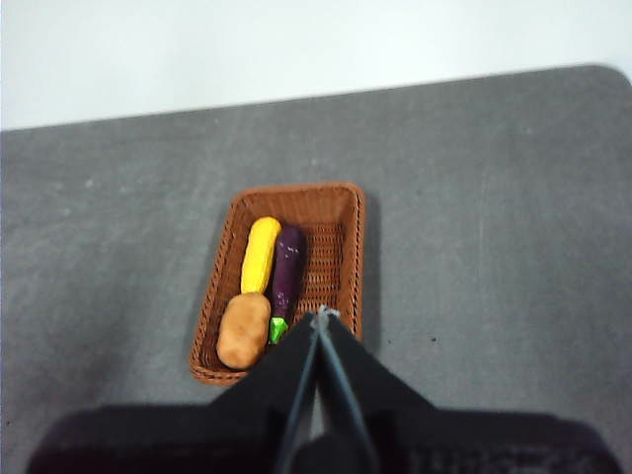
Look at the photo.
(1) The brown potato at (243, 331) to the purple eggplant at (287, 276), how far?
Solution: 9.5 cm
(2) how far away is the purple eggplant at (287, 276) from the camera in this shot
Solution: 56.9 cm
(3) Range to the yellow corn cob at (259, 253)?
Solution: 58.9 cm
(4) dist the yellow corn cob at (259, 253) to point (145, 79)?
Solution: 49.6 cm
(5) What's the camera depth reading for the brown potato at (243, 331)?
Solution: 50.8 cm
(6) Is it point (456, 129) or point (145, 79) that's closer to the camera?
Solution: Point (456, 129)
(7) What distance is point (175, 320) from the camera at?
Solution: 60.0 cm
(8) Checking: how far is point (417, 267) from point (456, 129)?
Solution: 28.1 cm
